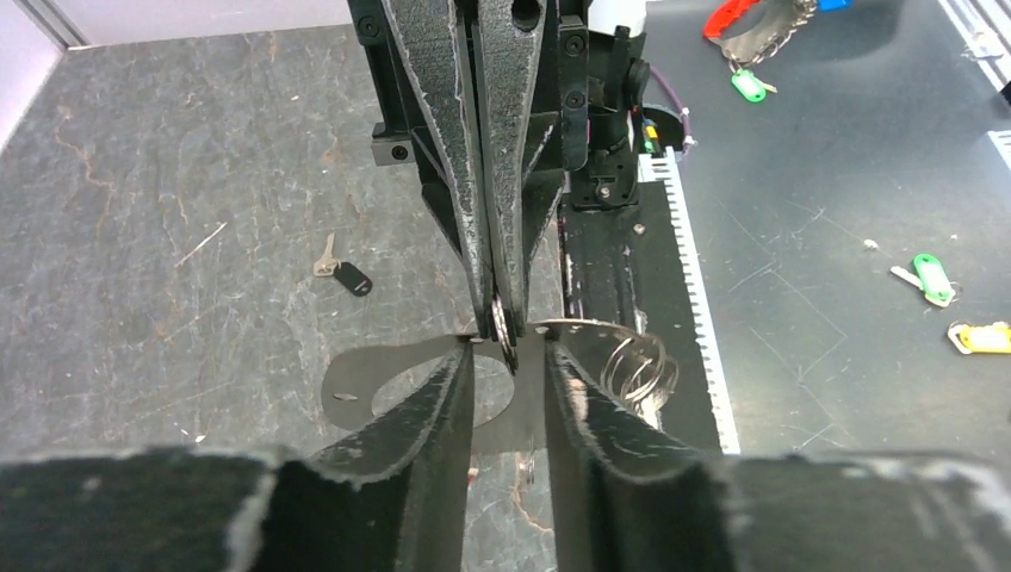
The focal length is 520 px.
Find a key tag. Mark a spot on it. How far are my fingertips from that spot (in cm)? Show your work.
Where the fingertips would meet: at (506, 352), depth ≈ 14.9 cm
Key tag: at (935, 283), depth ≈ 46.7 cm
Forward = object depth − fingertip depth = 46.7 − 14.9 = 31.8 cm
Right of the fingertips ≈ 38.8 cm
Down from the fingertips ≈ -2.3 cm
Distance = √(forward² + right² + down²) = √(31.8² + 38.8² + (-2.3)²) = 50.2 cm
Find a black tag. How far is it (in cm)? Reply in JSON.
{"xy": [348, 274], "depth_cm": 52.2}
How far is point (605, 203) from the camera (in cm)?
53.1
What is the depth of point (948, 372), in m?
0.431
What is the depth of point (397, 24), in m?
0.129
